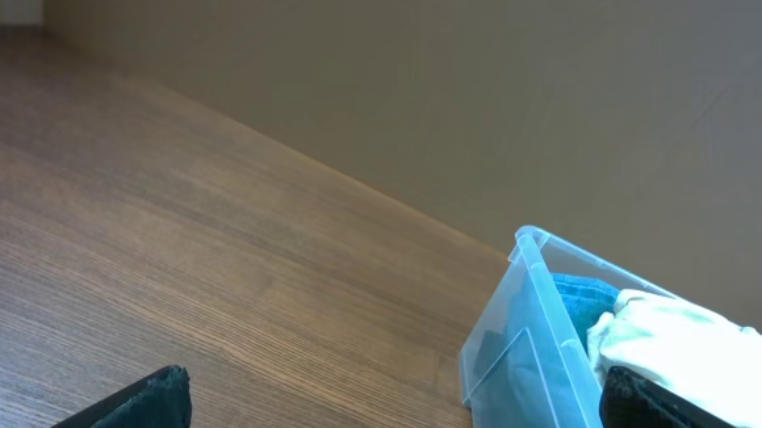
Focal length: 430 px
Q: Distance from the end of the fingers to the cream garment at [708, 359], please.
A: Approximately 11.8 inches.
